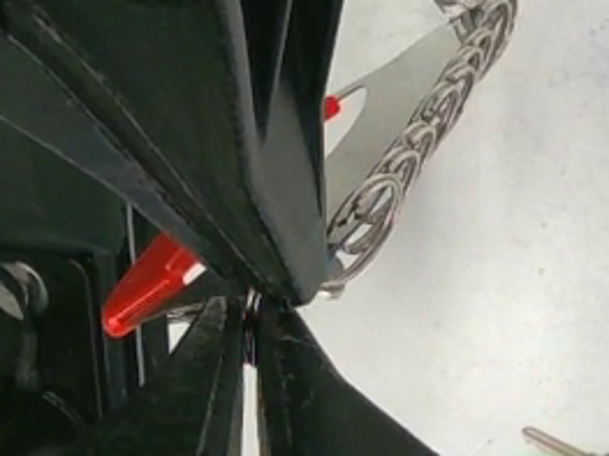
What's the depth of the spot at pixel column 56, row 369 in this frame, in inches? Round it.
around 17 in

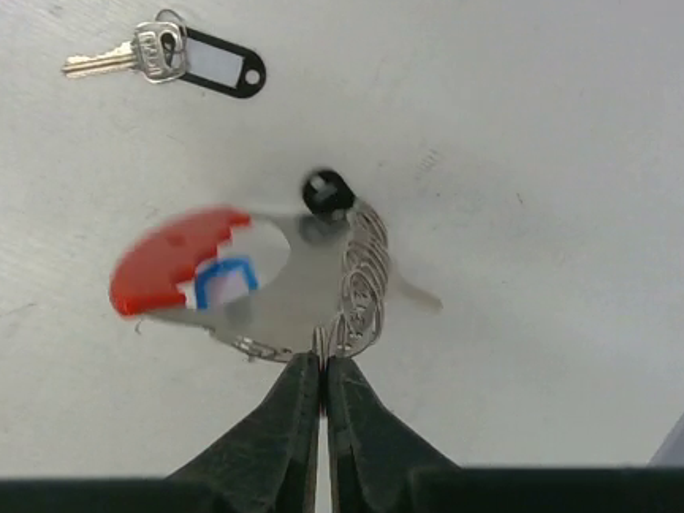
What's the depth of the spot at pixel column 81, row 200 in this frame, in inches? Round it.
around 11 in

